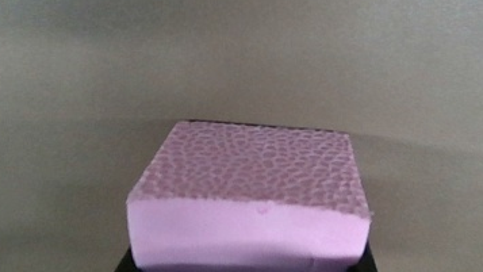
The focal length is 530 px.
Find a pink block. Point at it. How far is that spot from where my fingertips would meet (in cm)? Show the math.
Where the fingertips would meet: at (251, 251), depth ≈ 16.4 cm
Pink block: at (248, 217), depth ≈ 12.4 cm
Forward = object depth - fingertip depth = 12.4 - 16.4 = -4.0 cm
Right of the fingertips ≈ 0.2 cm
Down from the fingertips ≈ -2.3 cm
Straight-line distance = √(forward² + right² + down²) = √((-4.0)² + 0.2² + (-2.3)²) = 4.6 cm
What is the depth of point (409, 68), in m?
0.18
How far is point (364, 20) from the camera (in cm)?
17.5
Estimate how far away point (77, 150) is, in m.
0.19
